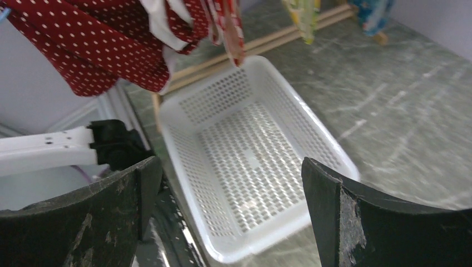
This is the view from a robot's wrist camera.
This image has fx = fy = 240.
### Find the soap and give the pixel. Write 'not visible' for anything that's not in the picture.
not visible

